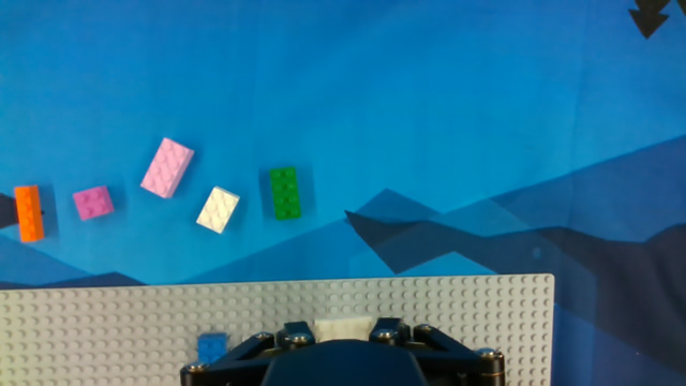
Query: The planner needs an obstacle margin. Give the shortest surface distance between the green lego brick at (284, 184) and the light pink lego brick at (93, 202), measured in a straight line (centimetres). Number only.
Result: 9.5
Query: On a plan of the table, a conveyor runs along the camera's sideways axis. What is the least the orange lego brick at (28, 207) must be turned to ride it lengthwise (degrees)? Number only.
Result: 86
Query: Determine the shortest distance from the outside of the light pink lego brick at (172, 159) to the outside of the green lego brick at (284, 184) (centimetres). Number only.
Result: 4.6
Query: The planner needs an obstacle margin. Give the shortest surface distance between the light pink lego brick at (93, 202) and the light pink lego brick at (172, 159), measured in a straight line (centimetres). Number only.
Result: 2.3
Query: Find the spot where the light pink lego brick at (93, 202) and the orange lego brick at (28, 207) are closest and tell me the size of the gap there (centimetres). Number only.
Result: 2.5
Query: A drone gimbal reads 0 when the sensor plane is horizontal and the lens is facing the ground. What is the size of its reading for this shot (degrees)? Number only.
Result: 6
